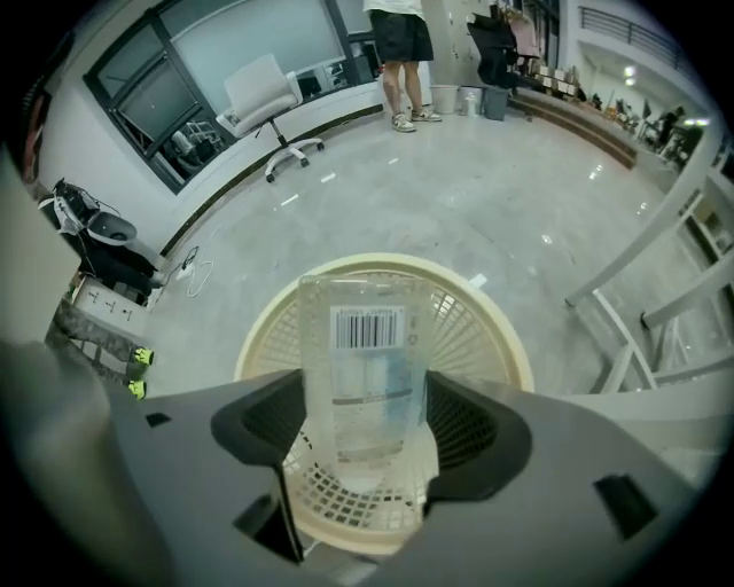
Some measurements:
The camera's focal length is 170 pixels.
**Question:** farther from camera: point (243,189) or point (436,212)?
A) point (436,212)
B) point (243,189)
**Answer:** B

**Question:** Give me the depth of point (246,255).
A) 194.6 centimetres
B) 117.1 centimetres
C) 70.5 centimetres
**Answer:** C

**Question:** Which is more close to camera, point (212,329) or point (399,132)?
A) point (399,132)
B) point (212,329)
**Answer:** B

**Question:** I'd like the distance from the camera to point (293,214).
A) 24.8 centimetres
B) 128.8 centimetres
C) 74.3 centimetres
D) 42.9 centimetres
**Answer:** C

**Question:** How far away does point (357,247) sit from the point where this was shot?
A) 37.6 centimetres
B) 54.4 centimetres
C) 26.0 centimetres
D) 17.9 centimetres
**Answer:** B

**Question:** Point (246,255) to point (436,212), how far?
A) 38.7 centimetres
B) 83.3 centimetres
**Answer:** B

